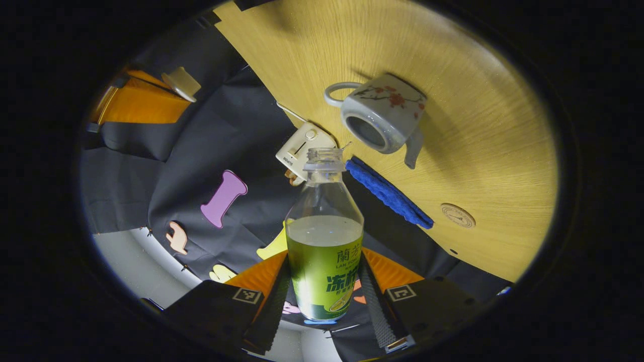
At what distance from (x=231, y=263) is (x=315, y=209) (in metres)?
0.87

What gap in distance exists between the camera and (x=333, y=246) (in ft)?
0.30

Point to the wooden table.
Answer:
[478, 125]

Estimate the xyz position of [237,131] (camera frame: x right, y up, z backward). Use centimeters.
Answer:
(-36.5, 25.8, -60.1)

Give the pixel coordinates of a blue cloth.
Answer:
(387, 193)

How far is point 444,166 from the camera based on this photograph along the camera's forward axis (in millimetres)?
181

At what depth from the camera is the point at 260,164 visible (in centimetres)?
63.8

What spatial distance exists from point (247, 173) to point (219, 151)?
0.19m

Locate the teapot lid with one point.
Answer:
[181, 83]

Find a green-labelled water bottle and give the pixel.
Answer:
(324, 251)

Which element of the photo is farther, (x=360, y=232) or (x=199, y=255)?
(x=199, y=255)

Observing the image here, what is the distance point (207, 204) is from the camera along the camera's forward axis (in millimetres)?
637

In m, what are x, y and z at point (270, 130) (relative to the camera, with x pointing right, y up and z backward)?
(-0.212, 0.256, -0.627)

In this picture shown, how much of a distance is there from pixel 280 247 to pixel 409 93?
27.38 inches

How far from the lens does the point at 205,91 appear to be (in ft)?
1.61

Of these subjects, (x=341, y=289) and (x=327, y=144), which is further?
(x=327, y=144)

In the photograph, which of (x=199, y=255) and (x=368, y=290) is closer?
(x=368, y=290)

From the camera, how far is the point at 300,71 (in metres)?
0.21

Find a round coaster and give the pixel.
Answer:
(458, 215)

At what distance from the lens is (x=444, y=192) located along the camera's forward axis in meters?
0.24

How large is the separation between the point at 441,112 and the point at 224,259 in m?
1.01

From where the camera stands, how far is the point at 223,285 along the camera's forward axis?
2.46 inches
